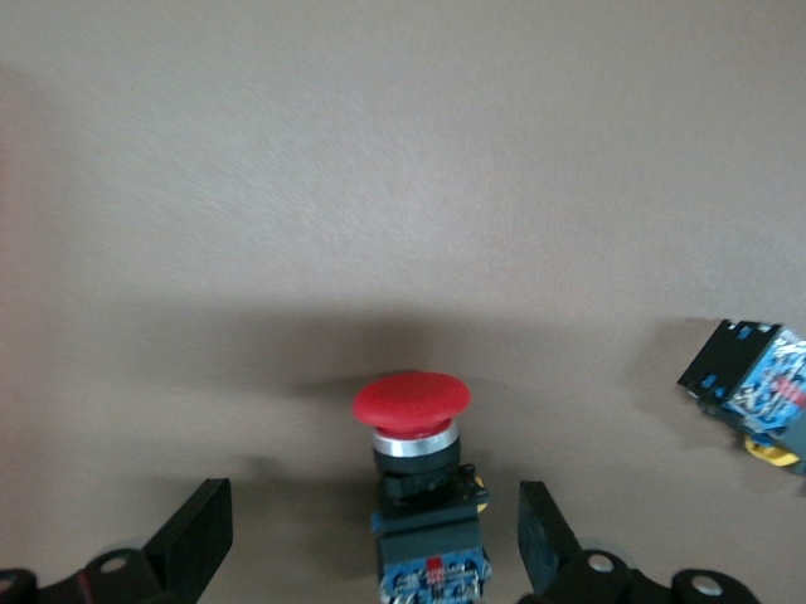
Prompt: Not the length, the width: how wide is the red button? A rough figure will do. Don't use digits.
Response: One inch.

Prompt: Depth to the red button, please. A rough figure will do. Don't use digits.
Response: Six inches.

